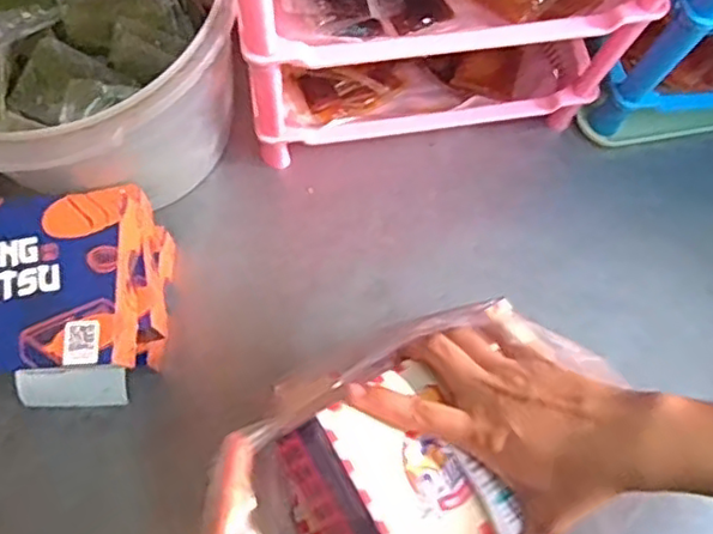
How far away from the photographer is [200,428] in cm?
60.0

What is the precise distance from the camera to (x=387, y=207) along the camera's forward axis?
64.3 cm

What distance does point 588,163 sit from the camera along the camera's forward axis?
666 millimetres

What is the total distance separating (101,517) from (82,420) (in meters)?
0.072

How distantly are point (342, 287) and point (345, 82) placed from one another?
18.7 centimetres

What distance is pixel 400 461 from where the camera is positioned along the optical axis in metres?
0.400

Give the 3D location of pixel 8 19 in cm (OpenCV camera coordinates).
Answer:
(-29.2, -20.9, 57.3)

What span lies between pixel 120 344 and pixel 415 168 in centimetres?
30.7

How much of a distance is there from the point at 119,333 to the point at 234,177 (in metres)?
0.233

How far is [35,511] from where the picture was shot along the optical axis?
57.2 centimetres

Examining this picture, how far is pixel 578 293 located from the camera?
0.643 metres

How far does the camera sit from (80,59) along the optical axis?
0.582 m

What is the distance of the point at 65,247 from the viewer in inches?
18.14

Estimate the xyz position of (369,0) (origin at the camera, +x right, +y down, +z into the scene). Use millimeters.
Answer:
(10, -203, 514)

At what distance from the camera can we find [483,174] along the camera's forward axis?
65.3 cm

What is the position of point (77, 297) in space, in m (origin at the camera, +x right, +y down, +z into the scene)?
(-0.174, 0.016, 0.456)
